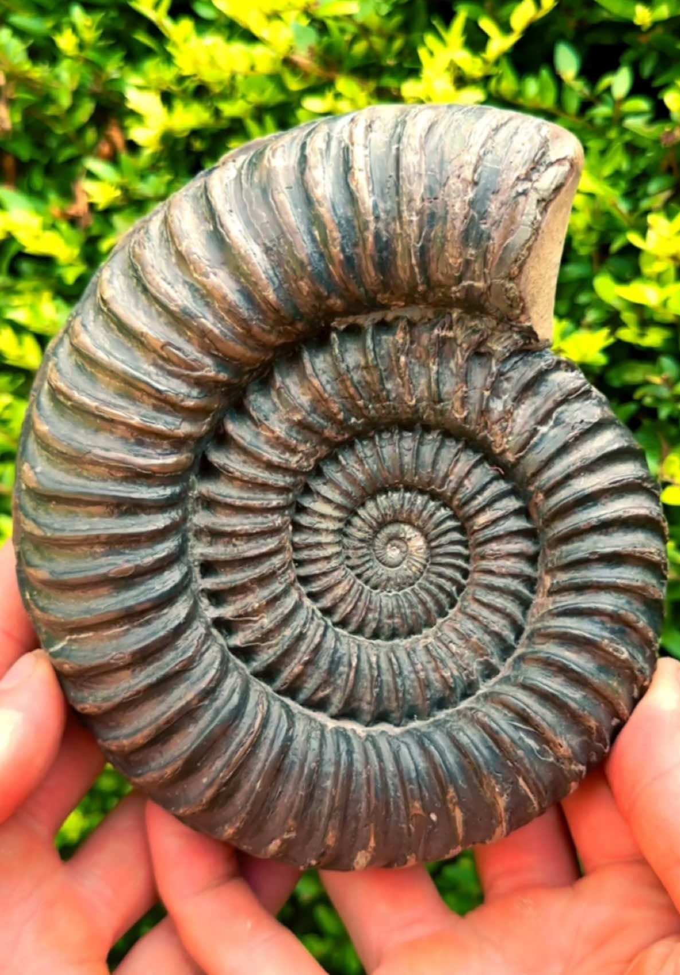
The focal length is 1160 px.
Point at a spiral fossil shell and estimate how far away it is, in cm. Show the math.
Location: (343, 498)
Edge pixels: (343, 118), (348, 867)
Apparent size = sqrt((348 - 343)**2 + (867 - 118)**2) = 749 px
Actual size ~ 13.0 cm
Distance from the camera = focal length * actual size / apparent size = 1160 * 13.0 / 749 = 20.1 cm
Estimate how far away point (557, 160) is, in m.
0.191
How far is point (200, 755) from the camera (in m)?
0.199
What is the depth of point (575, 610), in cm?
20.0
